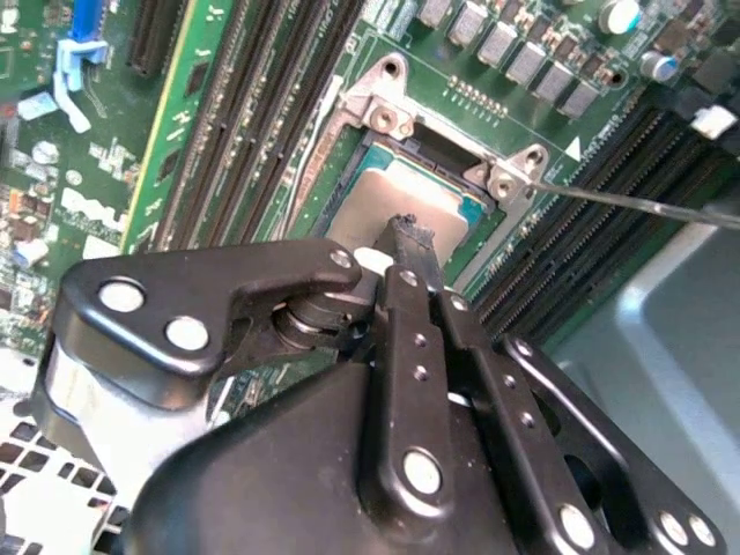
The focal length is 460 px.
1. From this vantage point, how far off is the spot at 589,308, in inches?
7.3 inches
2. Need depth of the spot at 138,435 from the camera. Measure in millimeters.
63 millimeters
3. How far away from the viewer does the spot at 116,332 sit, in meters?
0.063 meters
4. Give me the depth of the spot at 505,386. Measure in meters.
0.092 meters
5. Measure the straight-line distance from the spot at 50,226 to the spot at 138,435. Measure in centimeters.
15.0 centimeters
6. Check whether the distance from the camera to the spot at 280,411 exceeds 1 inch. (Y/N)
Y
